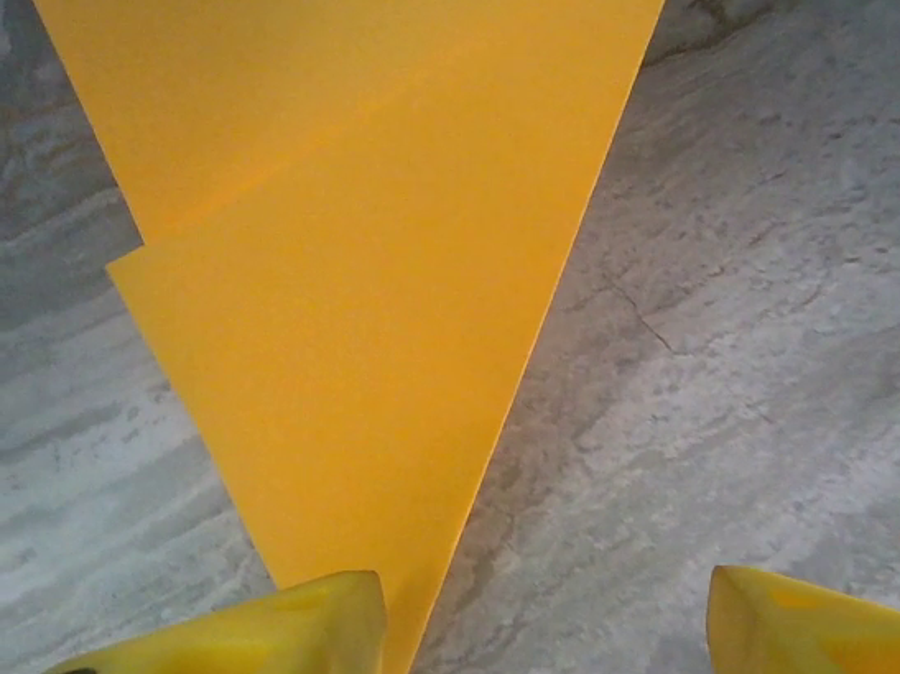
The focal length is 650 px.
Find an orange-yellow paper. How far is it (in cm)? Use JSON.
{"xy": [341, 321], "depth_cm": 12.3}
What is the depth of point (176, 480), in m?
0.12
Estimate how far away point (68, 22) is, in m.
0.12
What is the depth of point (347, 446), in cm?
12.2
